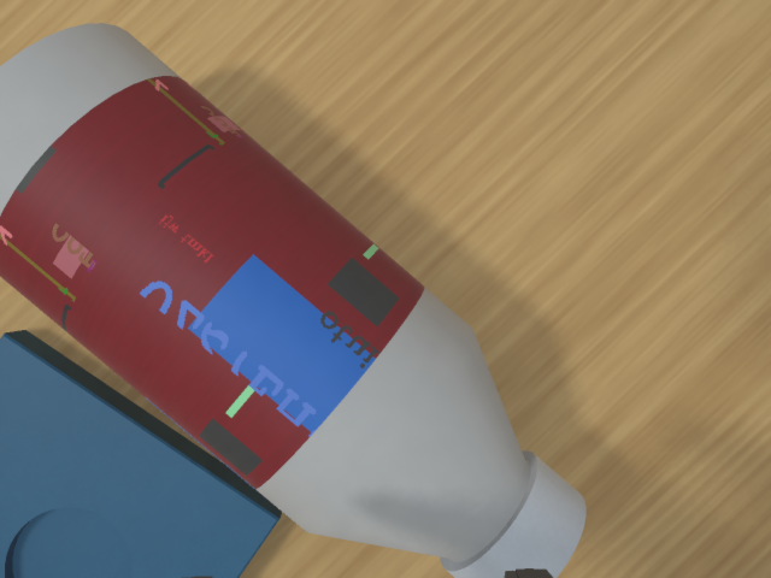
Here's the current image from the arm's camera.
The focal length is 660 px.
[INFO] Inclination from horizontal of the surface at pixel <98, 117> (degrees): 24 degrees
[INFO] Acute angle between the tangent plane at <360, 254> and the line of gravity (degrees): 30 degrees
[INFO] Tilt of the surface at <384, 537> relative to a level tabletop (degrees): 51 degrees
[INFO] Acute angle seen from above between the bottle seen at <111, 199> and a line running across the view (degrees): 41 degrees
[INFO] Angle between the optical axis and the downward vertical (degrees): 2 degrees
